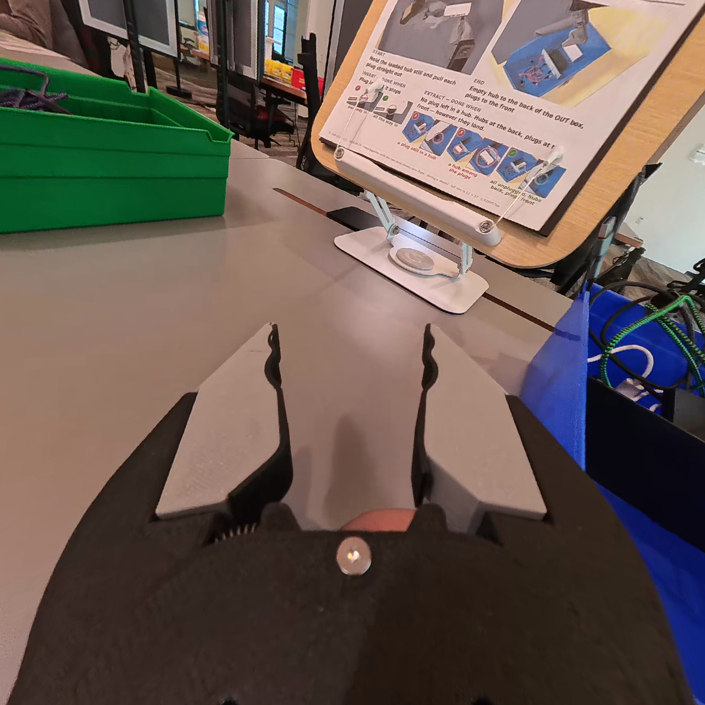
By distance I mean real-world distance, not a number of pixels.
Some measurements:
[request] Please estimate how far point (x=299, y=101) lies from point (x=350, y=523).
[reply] Around 304.4 cm.
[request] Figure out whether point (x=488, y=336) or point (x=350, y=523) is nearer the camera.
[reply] Point (x=350, y=523).
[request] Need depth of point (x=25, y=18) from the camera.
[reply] Around 109.7 cm.
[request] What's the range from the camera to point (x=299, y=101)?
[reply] Around 234.6 cm.
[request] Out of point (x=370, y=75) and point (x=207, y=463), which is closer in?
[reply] Point (x=207, y=463).
